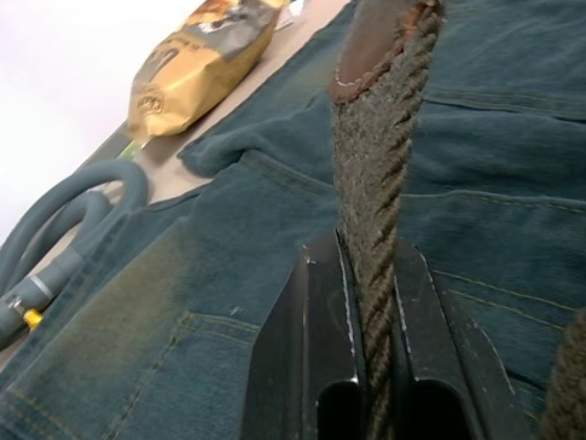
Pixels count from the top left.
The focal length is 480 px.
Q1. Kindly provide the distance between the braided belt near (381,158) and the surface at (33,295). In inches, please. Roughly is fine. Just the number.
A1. 14

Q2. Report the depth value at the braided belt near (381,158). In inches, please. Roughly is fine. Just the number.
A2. 3

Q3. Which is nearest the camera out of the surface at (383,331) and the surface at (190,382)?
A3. surface at (383,331)

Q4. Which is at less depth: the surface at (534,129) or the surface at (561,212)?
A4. surface at (561,212)

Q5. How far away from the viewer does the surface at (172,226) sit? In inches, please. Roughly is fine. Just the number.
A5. 12

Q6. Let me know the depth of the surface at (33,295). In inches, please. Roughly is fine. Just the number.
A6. 14

